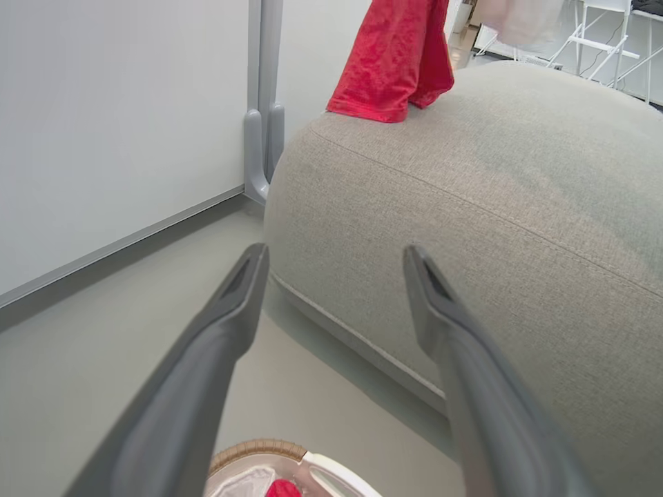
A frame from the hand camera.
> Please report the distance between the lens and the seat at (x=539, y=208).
300mm
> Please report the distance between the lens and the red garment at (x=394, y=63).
359mm
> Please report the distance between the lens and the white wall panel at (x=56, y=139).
390mm
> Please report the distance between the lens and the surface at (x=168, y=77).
469mm
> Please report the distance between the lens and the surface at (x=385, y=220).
341mm
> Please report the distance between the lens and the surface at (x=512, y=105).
458mm
